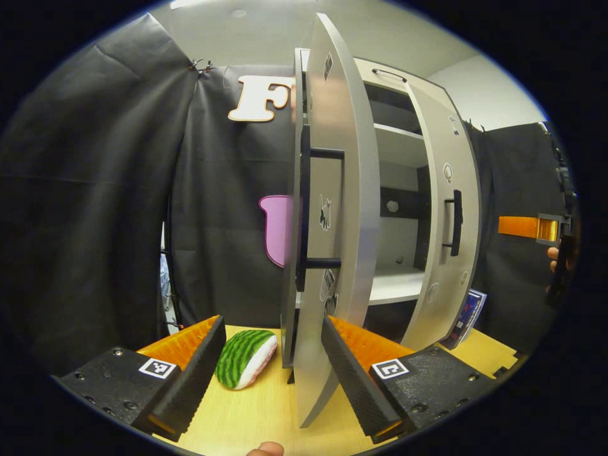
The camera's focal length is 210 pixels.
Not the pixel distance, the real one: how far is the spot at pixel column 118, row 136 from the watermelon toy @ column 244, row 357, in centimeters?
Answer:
72.0cm
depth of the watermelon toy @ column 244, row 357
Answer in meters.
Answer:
0.403m
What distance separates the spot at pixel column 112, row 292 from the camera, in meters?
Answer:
0.305m
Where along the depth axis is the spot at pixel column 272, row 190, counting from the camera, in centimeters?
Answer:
69.1cm
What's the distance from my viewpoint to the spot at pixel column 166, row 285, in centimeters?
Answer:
59.2cm
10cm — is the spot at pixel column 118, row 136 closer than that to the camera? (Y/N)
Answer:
N
